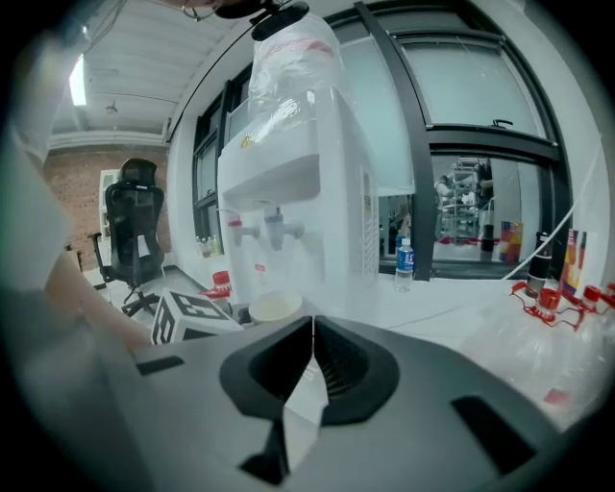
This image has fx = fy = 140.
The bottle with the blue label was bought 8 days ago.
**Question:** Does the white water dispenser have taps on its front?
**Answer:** Yes, there are taps on the front of the dispenser.

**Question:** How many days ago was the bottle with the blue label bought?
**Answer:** It was bought 8 days ago.

**Question:** Is the dispenser seen at column 287, row 191 or is the point at column 196, row 226 the farther one from the camera?
**Answer:** The point at column 196, row 226 is the farther one.

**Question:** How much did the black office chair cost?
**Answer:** Can't tell from the photo.

**Question:** What's the distance to the point at column 403, row 210 from the camera position? Round it.
**Answer:** Around 72 centimeters.

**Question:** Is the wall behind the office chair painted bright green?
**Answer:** No, it is a reddish-brown brick wall.

